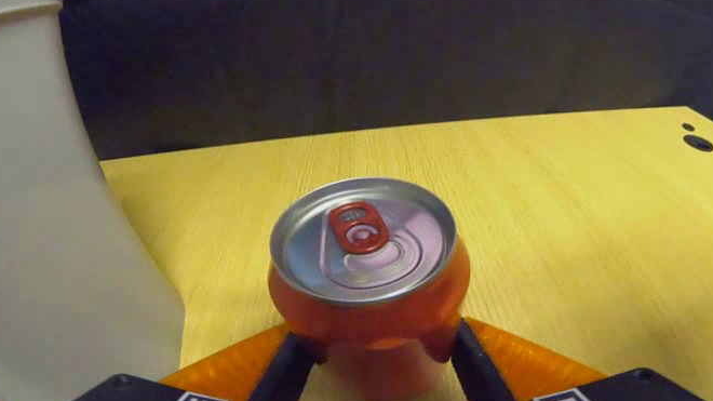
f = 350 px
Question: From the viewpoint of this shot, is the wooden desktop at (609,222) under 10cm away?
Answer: no

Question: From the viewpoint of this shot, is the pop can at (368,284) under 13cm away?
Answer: yes

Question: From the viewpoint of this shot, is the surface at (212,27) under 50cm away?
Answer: yes

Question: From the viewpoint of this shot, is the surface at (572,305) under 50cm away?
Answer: yes

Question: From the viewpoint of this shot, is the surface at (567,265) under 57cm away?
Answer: yes

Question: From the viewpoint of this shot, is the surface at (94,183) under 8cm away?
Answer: no

